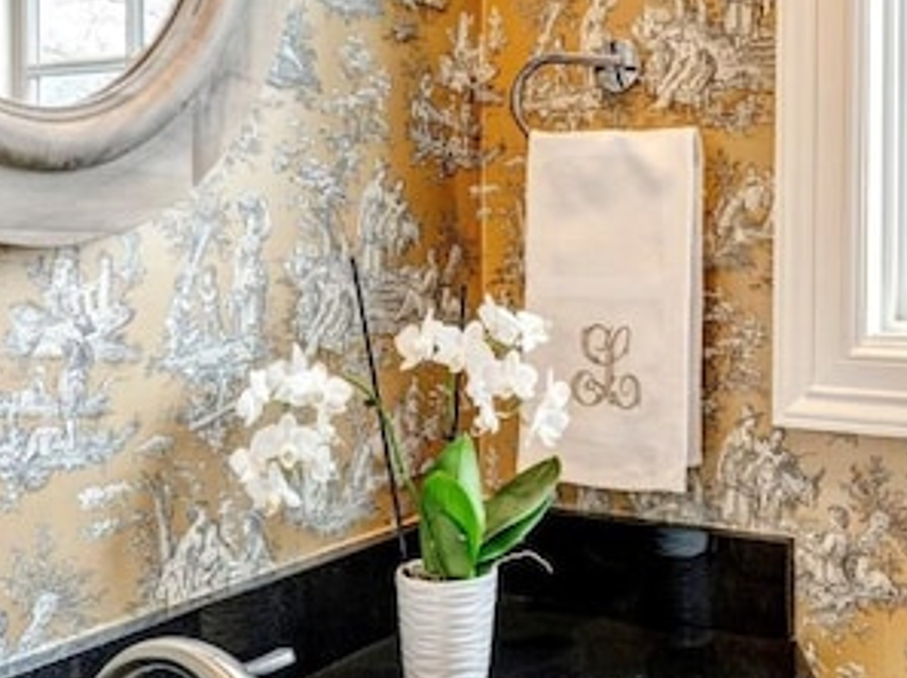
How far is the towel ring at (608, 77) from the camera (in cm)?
138.1
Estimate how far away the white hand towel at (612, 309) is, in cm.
133.8
